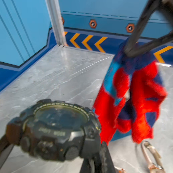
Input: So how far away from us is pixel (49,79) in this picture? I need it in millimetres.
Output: Approx. 482 millimetres
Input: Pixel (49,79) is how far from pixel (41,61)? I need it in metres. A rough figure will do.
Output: Approx. 0.15 metres
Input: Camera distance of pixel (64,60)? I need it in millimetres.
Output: Approx. 571 millimetres
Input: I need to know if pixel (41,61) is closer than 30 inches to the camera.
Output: Yes
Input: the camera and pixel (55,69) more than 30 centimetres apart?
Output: Yes
